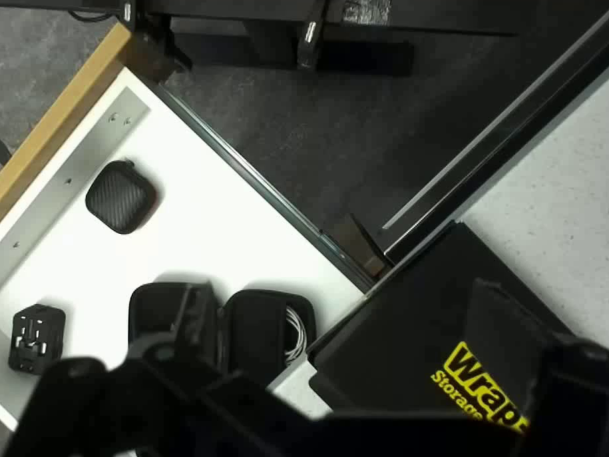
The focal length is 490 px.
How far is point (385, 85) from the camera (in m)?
1.199
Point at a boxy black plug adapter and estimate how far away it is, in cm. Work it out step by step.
Position in the image: (35, 338)
Edge pixels: (33, 374), (41, 305)
Apparent size = sqrt((41 - 33)**2 + (374 - 305)**2) = 69 px
Real size ~ 8.9 cm
Distance from the camera = focal length * real size / apparent size = 490 * 8.9 / 69 = 63.2 cm
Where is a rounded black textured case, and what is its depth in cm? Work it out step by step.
Position in the image: (123, 198)
Edge pixels: (97, 176), (149, 217)
Apparent size = sqrt((149 - 97)**2 + (217 - 176)**2) = 66 px
Real size ~ 7.6 cm
Distance from the camera = focal length * real size / apparent size = 490 * 7.6 / 66 = 56.4 cm
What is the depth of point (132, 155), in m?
0.587
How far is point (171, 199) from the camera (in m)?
0.585
